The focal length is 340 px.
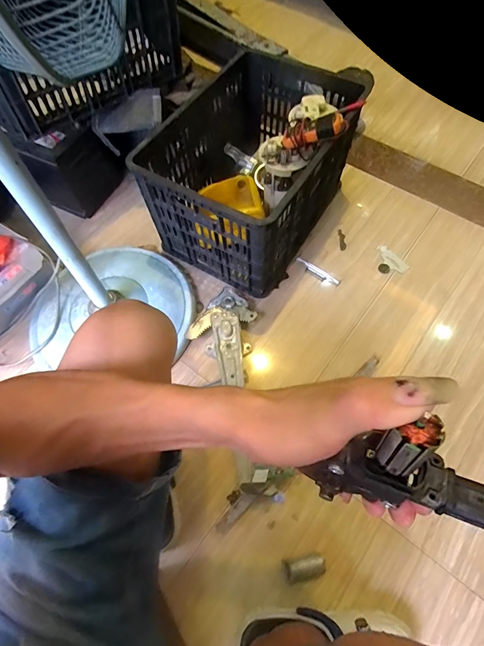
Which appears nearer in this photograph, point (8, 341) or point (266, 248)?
point (266, 248)

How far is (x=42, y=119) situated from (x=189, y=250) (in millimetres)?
405

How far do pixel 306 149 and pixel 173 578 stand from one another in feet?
2.813

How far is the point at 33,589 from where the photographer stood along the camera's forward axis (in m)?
0.297

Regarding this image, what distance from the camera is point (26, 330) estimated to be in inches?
31.60

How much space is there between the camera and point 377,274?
848mm

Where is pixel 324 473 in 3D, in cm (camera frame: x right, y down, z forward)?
(5.5, 10.0, 22.6)

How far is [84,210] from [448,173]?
3.447 ft

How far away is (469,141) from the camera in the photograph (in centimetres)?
103.4

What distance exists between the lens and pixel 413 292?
2.692 feet

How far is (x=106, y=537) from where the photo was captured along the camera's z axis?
314mm

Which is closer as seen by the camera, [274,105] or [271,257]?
[271,257]

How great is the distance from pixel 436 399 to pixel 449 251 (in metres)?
0.870

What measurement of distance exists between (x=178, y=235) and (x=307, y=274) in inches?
12.97

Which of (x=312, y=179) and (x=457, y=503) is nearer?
(x=457, y=503)

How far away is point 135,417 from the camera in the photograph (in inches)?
9.29

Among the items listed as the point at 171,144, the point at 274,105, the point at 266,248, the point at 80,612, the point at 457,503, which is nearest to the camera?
the point at 457,503

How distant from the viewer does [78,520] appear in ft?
0.983

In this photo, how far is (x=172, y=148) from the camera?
0.751m

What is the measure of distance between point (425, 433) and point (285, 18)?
184.1cm

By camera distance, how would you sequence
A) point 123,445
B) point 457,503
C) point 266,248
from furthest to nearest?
point 266,248 > point 123,445 > point 457,503

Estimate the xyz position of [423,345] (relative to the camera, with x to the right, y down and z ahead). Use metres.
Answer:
(0.409, 0.051, 0.766)

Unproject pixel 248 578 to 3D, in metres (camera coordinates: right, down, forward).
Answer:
(0.012, 0.445, 0.591)
